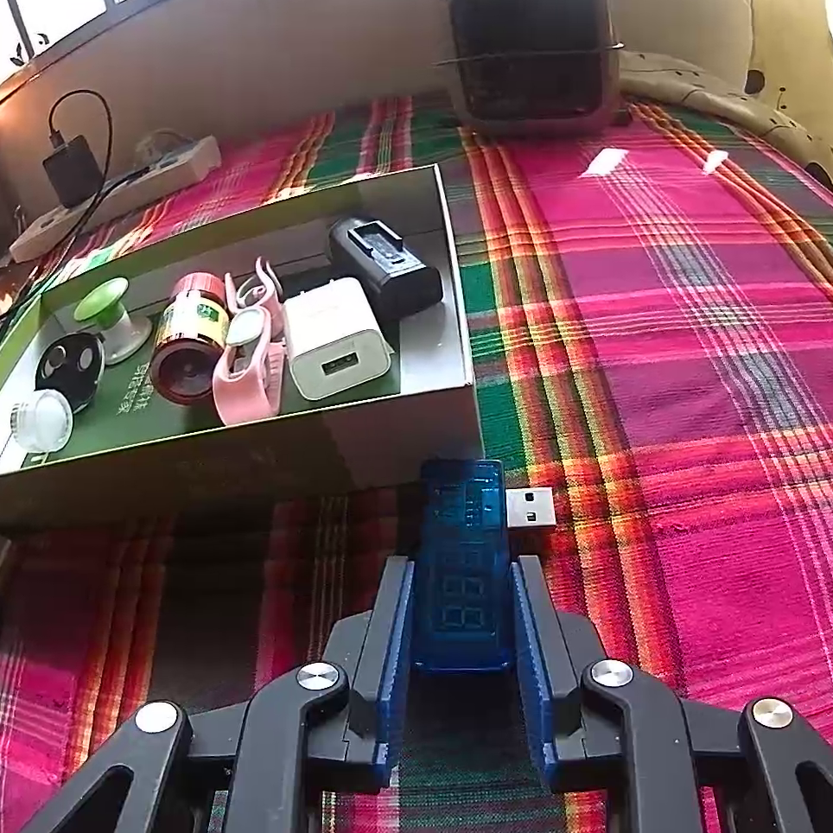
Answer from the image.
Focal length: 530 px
**Who's farther from the camera here, the plaid cloth at (807,498) or the pink watch at (245,384)?**
The pink watch.

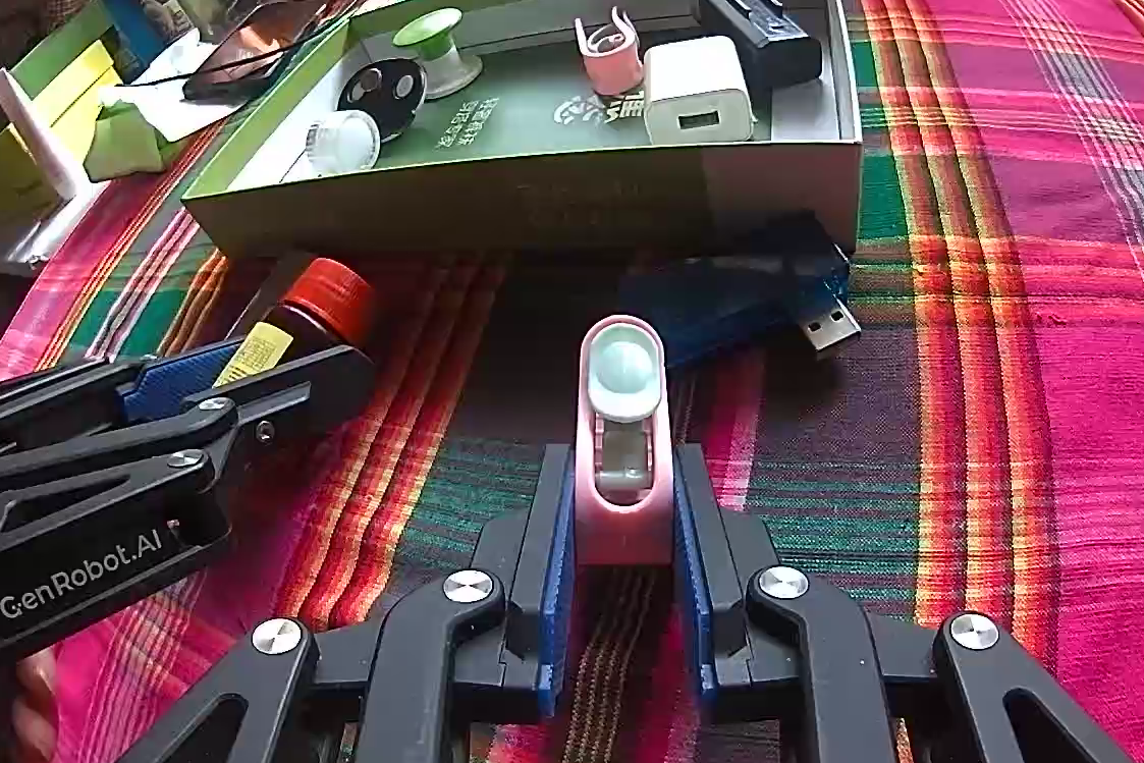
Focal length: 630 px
**Who's farther from the camera here, the pink clip at (621,439) or the green box at (565,176)?**
The green box.

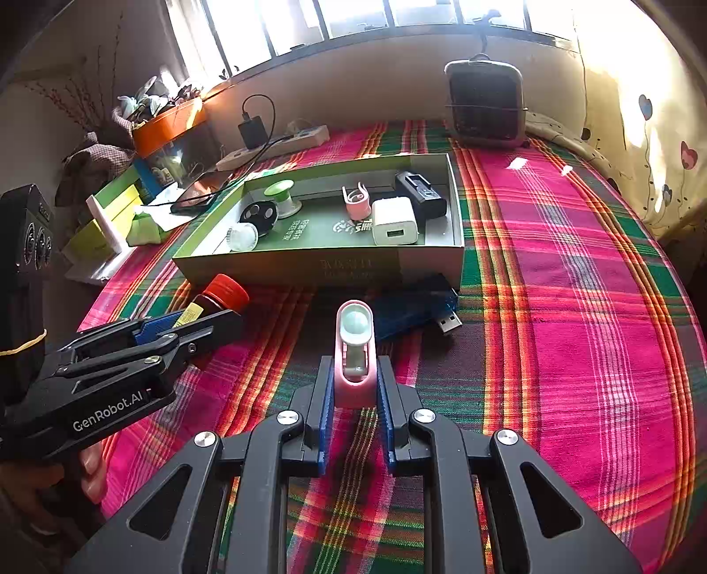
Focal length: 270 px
**Who's farther from the camera here, the white charger at (393,216) or the green box at (325,258)?**
The white charger.

